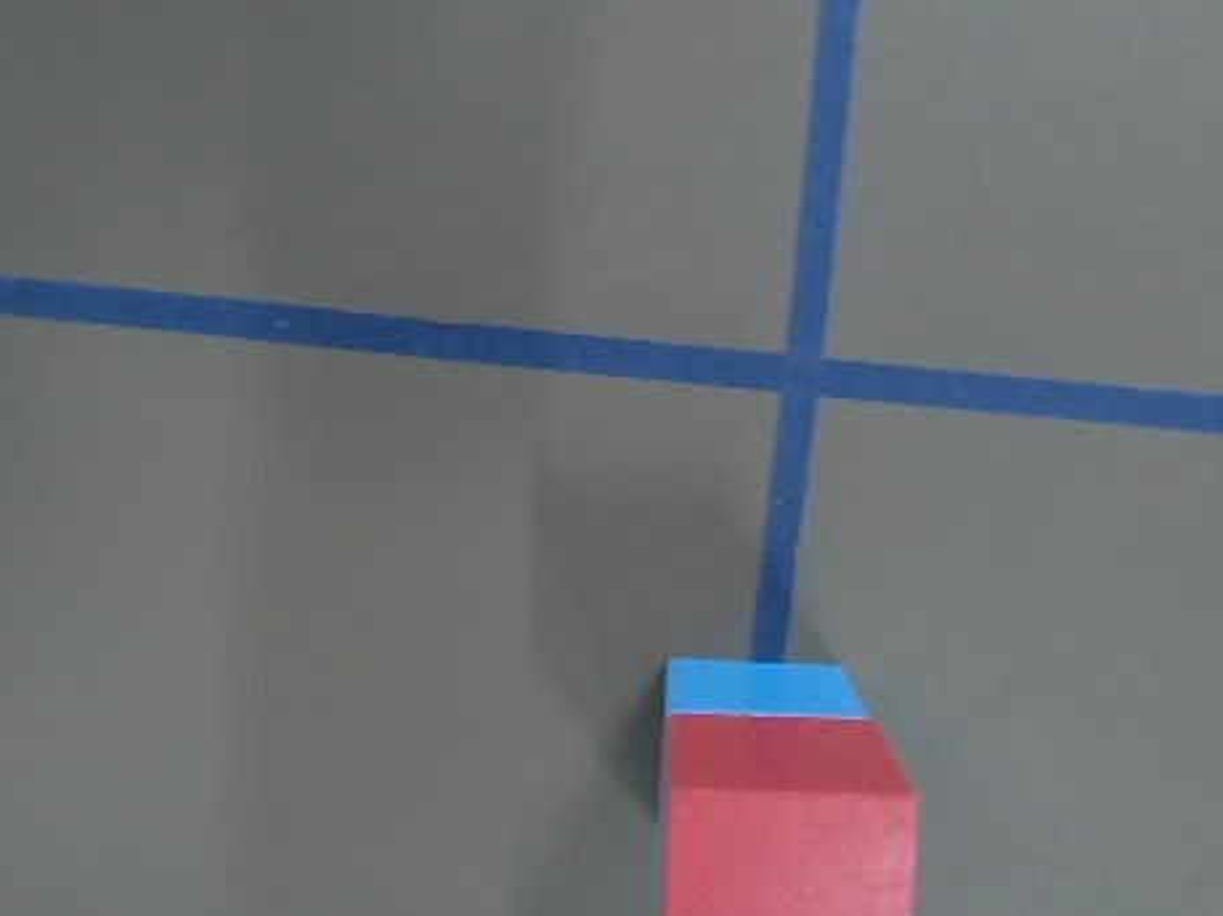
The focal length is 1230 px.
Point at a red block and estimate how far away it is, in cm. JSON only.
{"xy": [791, 813], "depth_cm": 24.0}
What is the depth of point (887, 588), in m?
0.333
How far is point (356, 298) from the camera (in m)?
0.320
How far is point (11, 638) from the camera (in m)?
0.337
